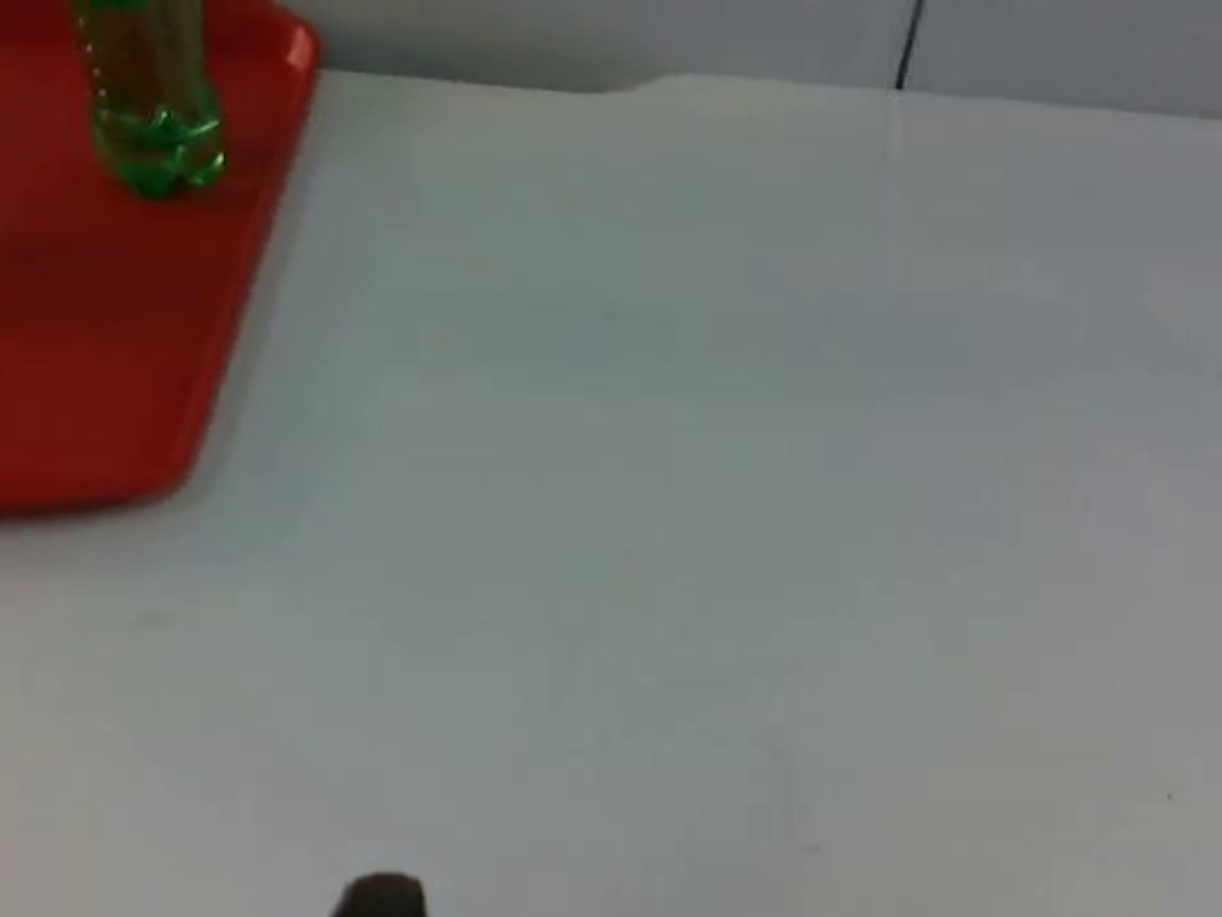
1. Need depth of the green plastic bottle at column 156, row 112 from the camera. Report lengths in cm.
62.4 cm
